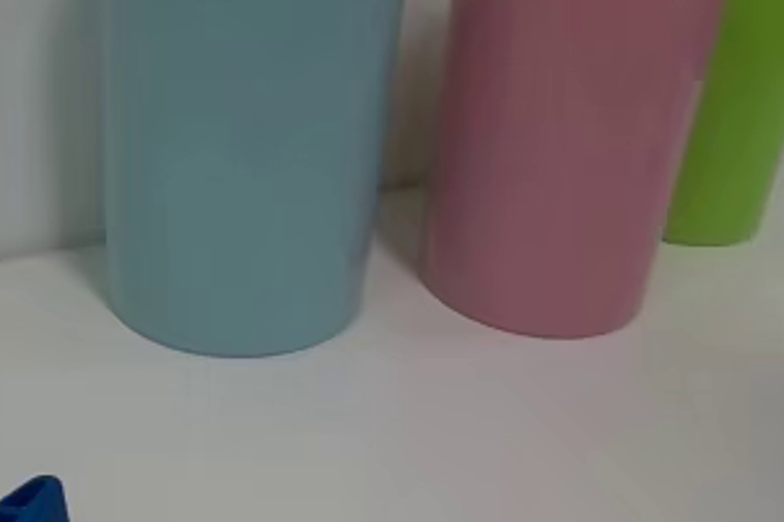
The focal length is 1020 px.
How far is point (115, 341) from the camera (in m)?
0.52
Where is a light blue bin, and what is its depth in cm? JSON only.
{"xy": [245, 76], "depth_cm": 45.3}
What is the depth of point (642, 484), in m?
0.48
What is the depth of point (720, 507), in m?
0.47
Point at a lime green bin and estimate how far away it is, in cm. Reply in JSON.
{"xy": [769, 29], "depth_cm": 66.2}
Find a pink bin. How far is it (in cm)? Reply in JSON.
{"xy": [569, 92], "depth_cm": 51.5}
